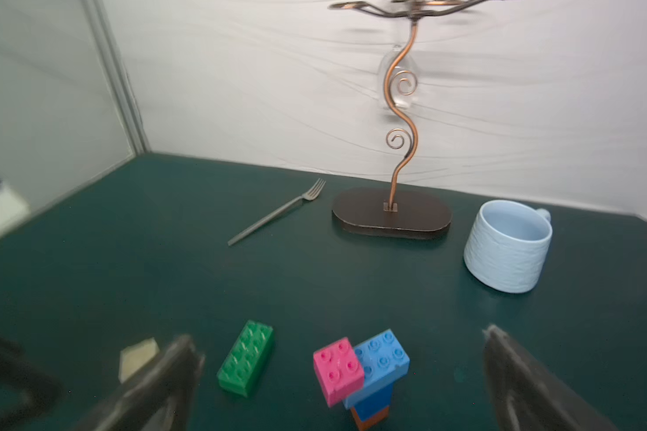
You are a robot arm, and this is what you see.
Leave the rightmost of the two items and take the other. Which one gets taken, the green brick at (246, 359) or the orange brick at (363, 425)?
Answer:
the green brick
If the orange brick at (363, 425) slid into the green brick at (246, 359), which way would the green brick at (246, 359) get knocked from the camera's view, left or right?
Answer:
left
